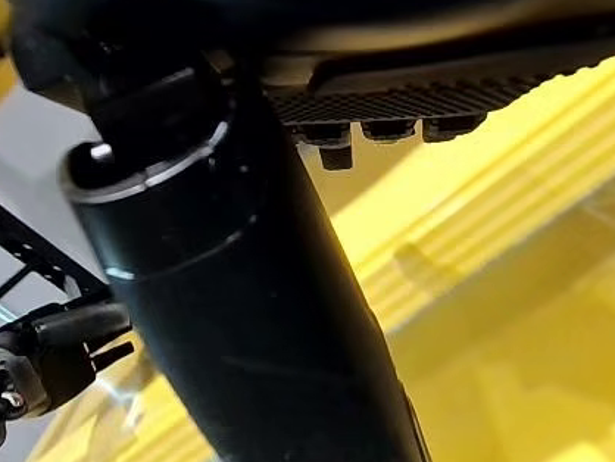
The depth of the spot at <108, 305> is 41 cm.
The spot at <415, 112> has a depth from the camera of 8 cm.
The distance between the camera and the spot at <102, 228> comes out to 5 cm.
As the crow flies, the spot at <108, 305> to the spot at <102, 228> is 39 cm.
